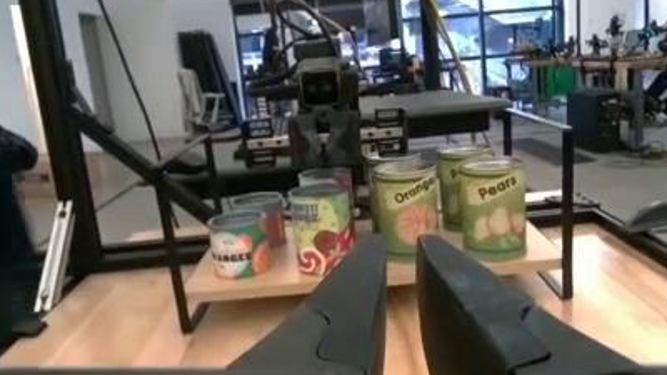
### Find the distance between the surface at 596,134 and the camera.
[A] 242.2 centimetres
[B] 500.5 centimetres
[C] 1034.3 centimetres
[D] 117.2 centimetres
[B] 500.5 centimetres

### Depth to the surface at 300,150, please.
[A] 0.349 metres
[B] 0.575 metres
[B] 0.575 metres

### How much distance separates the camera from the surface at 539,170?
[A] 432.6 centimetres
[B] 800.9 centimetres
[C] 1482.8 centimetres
[A] 432.6 centimetres

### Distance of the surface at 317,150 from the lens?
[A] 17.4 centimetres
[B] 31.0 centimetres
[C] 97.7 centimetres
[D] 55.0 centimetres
[D] 55.0 centimetres

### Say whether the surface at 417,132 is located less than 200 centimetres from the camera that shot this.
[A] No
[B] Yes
[B] Yes

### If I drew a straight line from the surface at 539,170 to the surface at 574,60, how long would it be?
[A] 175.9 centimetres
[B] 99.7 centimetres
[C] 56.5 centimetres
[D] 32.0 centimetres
[A] 175.9 centimetres

